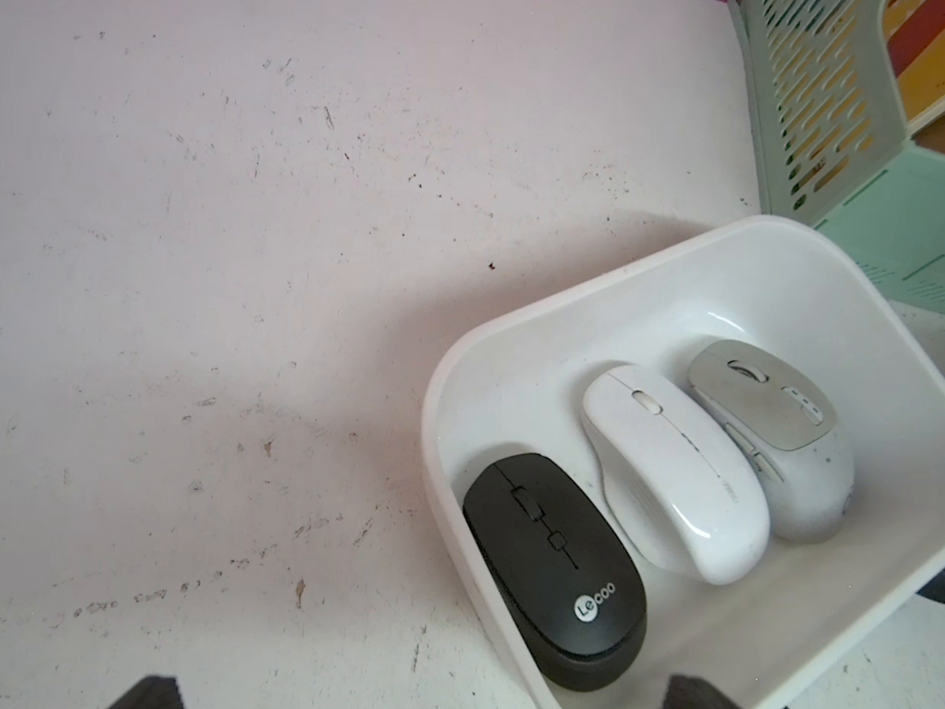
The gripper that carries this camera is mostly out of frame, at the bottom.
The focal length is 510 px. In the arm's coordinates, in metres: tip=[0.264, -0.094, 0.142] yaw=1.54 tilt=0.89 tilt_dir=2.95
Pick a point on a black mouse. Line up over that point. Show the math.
Black mouse: at (562, 566)
Going straight down, the gripper lands at: (359, 679)
Error right in the image ~ 0.079 m
Error up in the image ~ 0.040 m
Image right, in the arm's axes = (cos(yaw), sin(yaw)) = (cos(1.54), sin(1.54)) = (0.031, 1.000)
Image up, in the arm's axes = (-sin(yaw), cos(yaw)) = (-1.000, 0.031)
Move = error right * image right + error up * image up = 0.079 * (0.031, 1.000) + 0.040 * (-1.000, 0.031) = (-0.038, 0.080) m
Target = tip + move = (0.264, -0.094) + (-0.038, 0.080) = (0.226, -0.014) m
Distance to move = sqrt((-0.038)**2 + 0.080**2) = 0.089 m
Lined up before the move (within 0.02 m)? 0.089 >= 0.02, so no
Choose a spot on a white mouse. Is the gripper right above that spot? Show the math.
White mouse: at (685, 493)
Going straight down, the gripper lands at: (359, 679)
Error right in the image ~ 0.141 m
Error up in the image ~ 0.071 m
Image right, in the arm's axes = (cos(yaw), sin(yaw)) = (cos(1.54), sin(1.54)) = (0.031, 1.000)
Image up, in the arm's axes = (-sin(yaw), cos(yaw)) = (-1.000, 0.031)
Move = error right * image right + error up * image up = 0.141 * (0.031, 1.000) + 0.071 * (-1.000, 0.031) = (-0.067, 0.143) m
Target = tip + move = (0.264, -0.094) + (-0.067, 0.143) = (0.197, 0.049) m
Distance to move = sqrt((-0.067)**2 + 0.143**2) = 0.158 m
Lined up (within 0.02 m)? 0.158 >= 0.02, so no
